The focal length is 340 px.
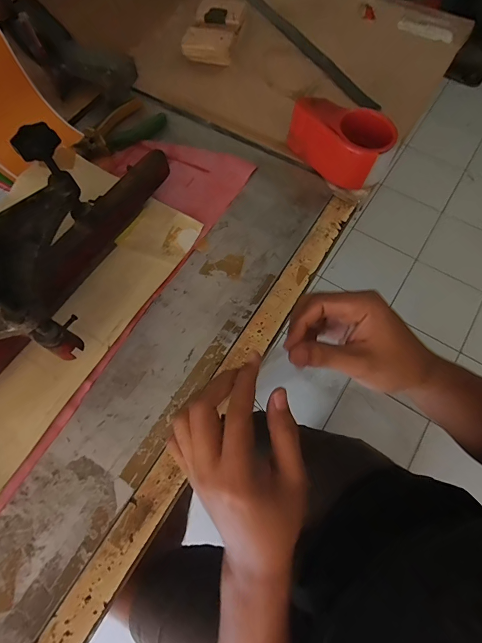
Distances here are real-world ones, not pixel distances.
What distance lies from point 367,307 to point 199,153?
36.2cm

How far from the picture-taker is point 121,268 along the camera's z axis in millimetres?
421

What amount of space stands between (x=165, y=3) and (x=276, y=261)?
59.6cm

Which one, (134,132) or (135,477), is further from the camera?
(134,132)

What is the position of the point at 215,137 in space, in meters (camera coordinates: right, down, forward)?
(-0.038, -0.277, 0.510)

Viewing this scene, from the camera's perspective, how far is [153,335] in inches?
15.37

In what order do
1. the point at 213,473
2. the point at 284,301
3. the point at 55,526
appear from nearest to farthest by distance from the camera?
the point at 213,473 → the point at 55,526 → the point at 284,301

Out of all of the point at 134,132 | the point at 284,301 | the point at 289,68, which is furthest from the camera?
the point at 289,68

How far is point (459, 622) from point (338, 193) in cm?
44.9

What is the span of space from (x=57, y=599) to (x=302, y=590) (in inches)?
10.90

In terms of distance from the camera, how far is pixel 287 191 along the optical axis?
0.473 metres

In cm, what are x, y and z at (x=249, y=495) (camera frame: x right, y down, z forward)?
(0.5, 11.6, 22.6)

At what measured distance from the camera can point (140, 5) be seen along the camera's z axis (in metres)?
0.644

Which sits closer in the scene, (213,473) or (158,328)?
(213,473)

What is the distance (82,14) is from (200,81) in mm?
300

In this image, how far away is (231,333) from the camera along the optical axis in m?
0.390

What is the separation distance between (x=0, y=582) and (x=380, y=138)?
63.6cm

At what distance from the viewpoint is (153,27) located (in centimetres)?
64.1

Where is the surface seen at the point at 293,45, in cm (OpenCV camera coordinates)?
(9.0, -47.4, 58.3)

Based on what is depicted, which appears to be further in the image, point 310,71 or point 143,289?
point 310,71

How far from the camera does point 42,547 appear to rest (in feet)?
1.029

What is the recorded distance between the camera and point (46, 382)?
367 mm

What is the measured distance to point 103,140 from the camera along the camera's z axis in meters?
0.478
